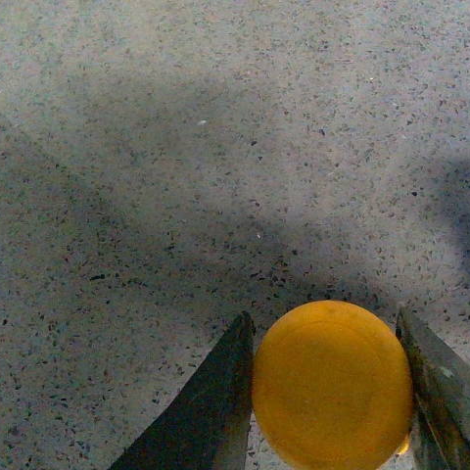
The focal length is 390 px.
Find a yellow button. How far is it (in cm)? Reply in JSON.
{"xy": [333, 392], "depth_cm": 8.3}
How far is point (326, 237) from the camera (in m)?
0.179
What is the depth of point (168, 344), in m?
0.168
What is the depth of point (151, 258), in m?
0.181
